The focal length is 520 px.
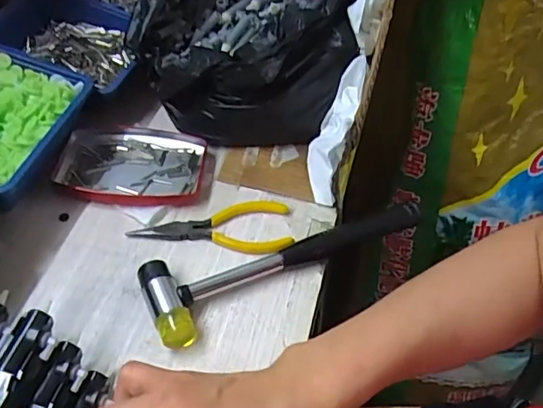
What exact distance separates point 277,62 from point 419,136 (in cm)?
26.1

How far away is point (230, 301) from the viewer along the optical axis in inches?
15.04

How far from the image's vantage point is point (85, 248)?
40.6 centimetres

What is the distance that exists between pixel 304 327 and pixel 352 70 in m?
0.234

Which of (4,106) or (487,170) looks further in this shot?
(487,170)

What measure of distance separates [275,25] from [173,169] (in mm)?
154

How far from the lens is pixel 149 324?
14.24 inches

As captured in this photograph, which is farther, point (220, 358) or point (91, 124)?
point (91, 124)

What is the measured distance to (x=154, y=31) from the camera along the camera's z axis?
487mm

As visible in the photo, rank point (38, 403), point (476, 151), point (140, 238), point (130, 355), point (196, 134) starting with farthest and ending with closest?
point (476, 151) → point (196, 134) → point (140, 238) → point (130, 355) → point (38, 403)

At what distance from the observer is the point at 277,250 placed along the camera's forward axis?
41.7 centimetres

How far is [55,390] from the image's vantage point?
302 millimetres

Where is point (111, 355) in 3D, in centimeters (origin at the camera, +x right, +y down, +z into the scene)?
(-10.8, 10.2, 35.3)

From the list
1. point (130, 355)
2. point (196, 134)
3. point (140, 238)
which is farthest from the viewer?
point (196, 134)

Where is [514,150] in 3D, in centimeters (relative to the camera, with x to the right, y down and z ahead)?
(28.8, -6.4, 62.1)

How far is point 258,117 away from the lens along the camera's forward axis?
458 millimetres

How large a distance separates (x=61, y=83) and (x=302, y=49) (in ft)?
0.671

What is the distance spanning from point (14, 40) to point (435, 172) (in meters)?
0.482

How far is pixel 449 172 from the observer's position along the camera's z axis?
0.616m

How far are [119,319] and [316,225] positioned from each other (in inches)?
6.74

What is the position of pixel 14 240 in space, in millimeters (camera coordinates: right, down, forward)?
(-195, 28, 399)

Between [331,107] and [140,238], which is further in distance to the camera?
[331,107]

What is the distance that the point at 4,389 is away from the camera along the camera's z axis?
0.275 metres
